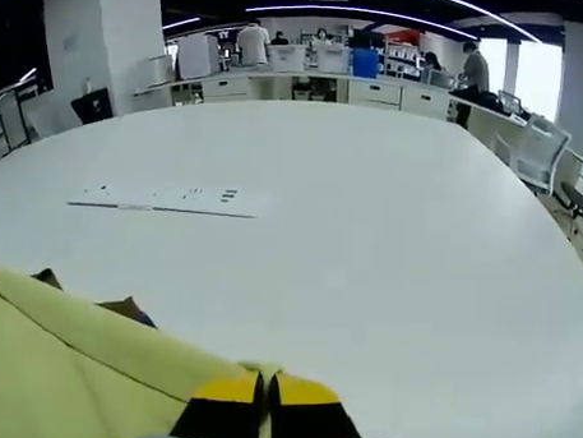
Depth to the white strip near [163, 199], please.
28.1 cm
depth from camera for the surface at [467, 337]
14.0 cm
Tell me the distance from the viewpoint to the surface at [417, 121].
62.0 cm
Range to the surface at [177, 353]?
11.4 cm
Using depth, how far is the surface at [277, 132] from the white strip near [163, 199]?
26.8 cm
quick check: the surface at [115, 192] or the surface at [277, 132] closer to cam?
The surface at [115, 192]
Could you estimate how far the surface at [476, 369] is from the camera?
12.0 cm
